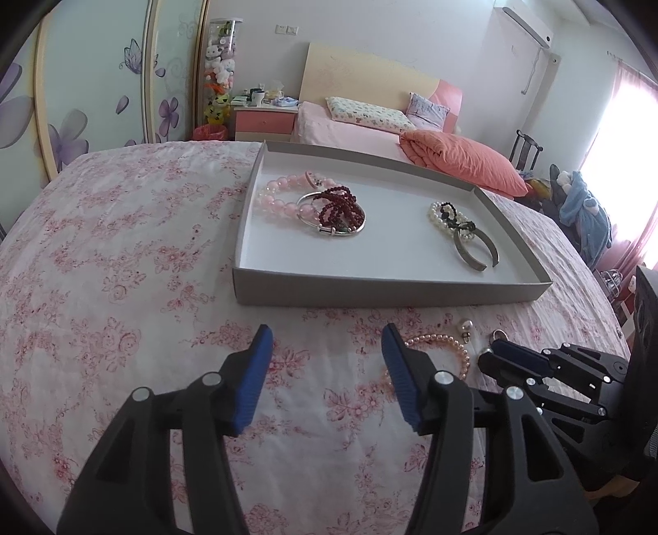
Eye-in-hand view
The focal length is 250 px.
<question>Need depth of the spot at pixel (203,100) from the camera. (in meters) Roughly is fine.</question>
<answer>1.47 meters.</answer>
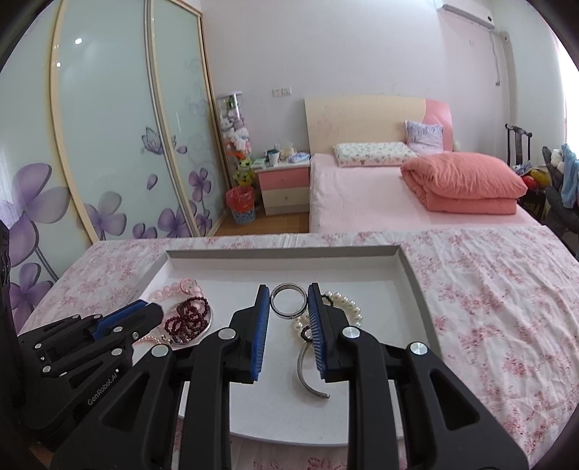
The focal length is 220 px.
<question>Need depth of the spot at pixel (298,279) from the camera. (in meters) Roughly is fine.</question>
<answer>0.26 meters.</answer>
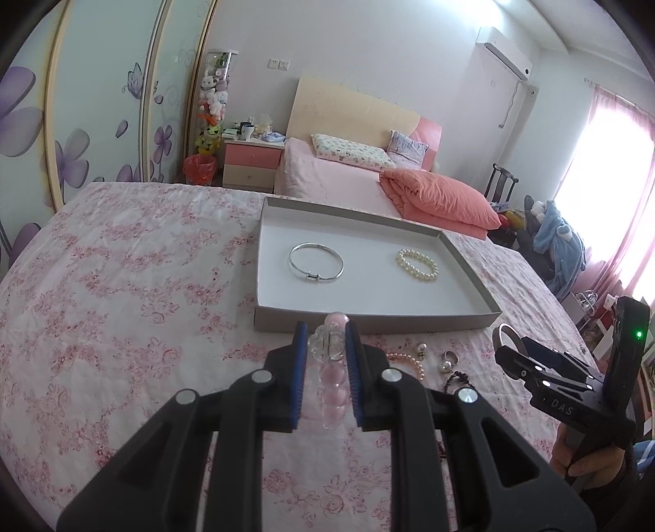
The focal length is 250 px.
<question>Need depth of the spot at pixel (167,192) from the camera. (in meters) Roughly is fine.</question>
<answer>0.36 meters.</answer>
